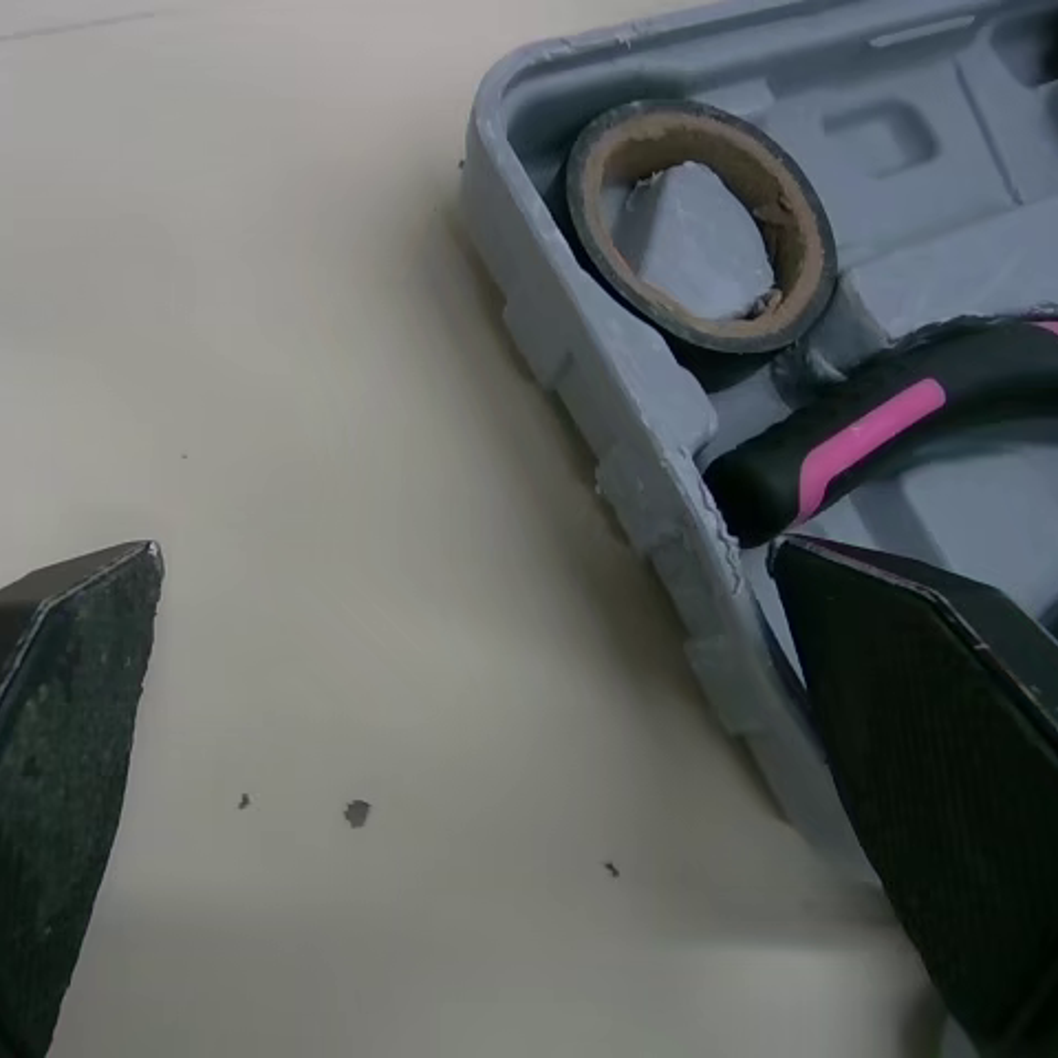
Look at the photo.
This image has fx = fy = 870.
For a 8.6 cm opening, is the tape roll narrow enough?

Yep

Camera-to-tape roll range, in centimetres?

11.6

